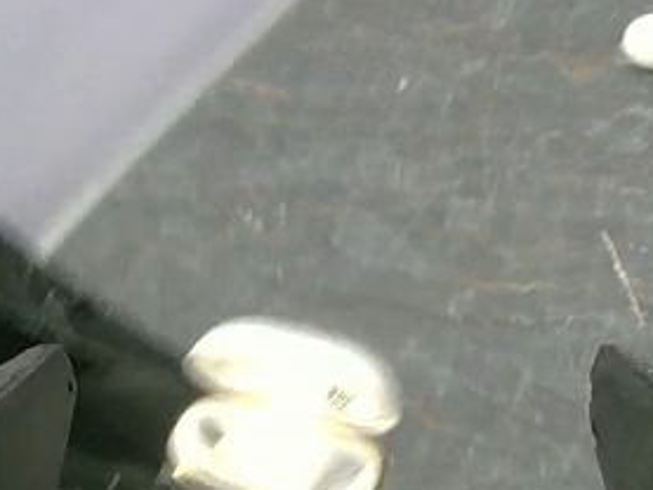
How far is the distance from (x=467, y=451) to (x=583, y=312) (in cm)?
10.3

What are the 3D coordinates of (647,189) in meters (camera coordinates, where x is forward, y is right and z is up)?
(0.551, 0.193, 0.034)

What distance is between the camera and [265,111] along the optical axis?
2.325 ft

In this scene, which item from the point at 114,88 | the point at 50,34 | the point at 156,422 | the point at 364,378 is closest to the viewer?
the point at 364,378

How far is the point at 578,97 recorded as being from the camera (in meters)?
0.610

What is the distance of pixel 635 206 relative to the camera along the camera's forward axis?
1.796ft

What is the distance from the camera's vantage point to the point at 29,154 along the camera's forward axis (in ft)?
2.442

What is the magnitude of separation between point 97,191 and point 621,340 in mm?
418

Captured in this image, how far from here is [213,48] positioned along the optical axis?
2.722 ft

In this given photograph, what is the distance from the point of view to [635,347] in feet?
1.628

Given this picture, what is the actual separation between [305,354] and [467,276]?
35.4 cm

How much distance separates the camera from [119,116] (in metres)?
0.791

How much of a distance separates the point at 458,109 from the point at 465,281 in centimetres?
14.4

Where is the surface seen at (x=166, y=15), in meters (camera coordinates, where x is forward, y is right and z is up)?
(0.781, -0.135, 0.195)

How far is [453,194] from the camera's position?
600mm

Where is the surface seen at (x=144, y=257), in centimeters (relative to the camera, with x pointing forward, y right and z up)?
(66.2, -12.9, -0.9)

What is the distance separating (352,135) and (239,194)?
9.2cm

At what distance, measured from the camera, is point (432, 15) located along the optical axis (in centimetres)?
70.6

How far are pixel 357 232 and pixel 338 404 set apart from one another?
394 millimetres

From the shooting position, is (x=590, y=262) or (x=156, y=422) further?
(x=590, y=262)

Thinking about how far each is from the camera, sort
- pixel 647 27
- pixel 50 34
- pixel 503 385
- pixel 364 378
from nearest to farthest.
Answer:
pixel 364 378, pixel 503 385, pixel 647 27, pixel 50 34

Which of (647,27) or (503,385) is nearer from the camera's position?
(503,385)
